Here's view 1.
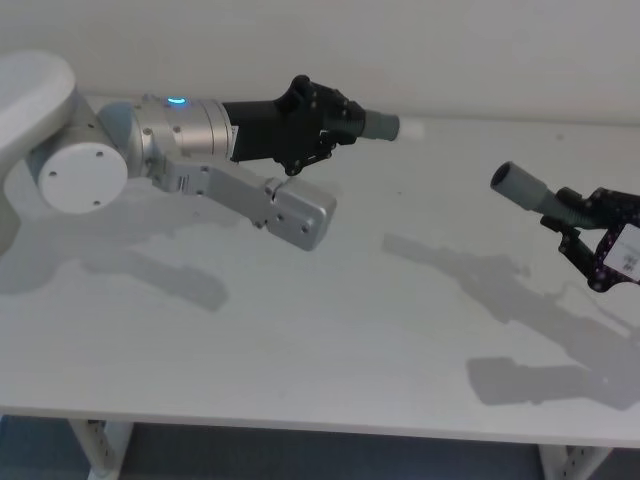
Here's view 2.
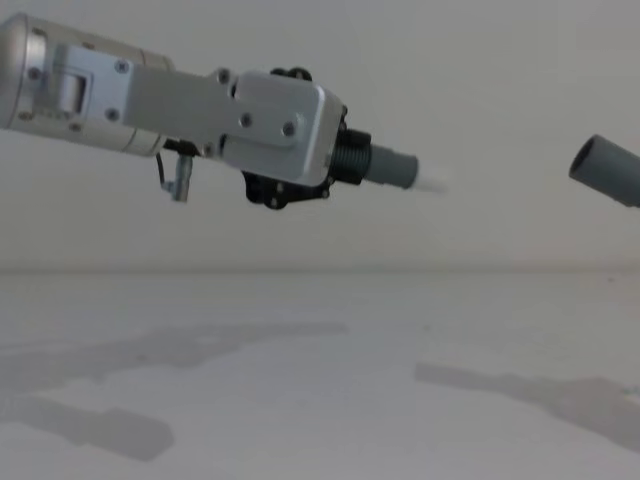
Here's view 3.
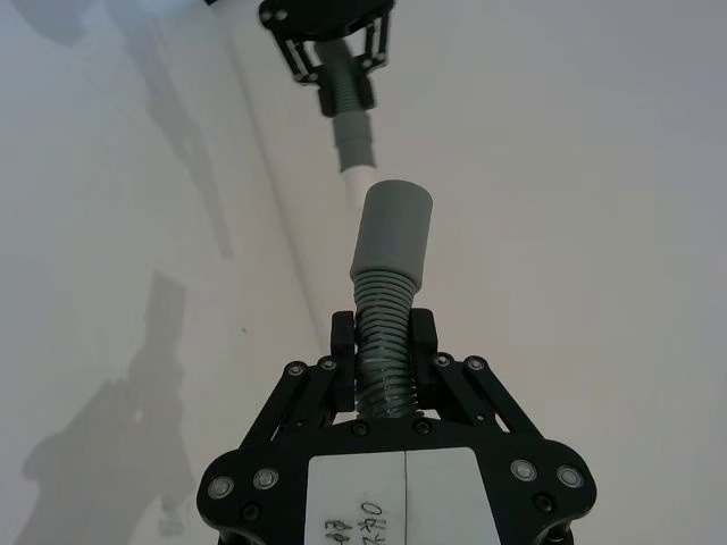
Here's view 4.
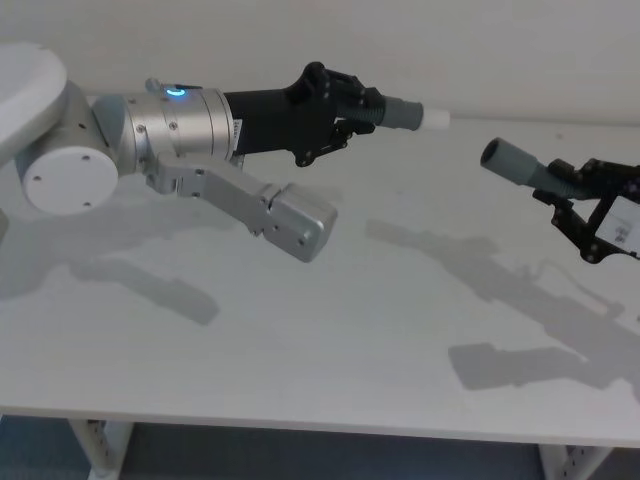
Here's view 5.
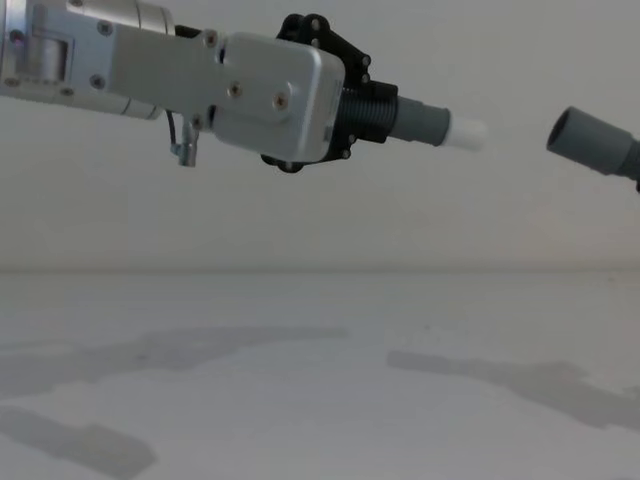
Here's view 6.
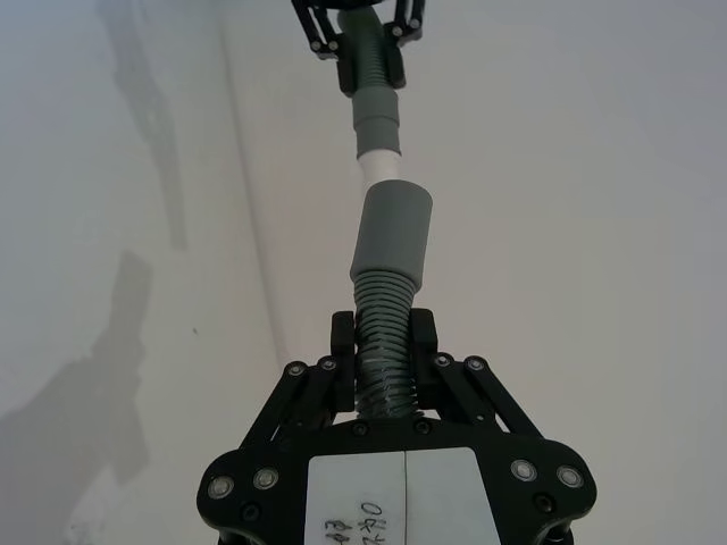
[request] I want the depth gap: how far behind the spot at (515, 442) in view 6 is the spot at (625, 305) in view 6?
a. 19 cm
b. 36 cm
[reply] b
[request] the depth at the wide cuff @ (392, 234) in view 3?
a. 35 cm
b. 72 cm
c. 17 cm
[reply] c
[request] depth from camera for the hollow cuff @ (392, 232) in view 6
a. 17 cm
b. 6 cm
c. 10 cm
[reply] a
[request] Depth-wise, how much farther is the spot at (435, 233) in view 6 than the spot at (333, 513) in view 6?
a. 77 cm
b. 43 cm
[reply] b
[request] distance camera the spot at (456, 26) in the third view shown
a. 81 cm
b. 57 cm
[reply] b
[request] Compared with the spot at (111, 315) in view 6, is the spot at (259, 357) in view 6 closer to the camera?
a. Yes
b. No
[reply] b
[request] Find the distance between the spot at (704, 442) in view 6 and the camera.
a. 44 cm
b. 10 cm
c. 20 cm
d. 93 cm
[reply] a
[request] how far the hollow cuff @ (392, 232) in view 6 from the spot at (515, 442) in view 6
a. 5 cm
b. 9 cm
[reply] b
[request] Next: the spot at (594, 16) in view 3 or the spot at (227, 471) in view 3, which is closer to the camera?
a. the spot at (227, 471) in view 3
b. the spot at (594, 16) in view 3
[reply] a
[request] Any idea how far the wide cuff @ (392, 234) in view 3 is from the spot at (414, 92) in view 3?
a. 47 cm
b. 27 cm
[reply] a
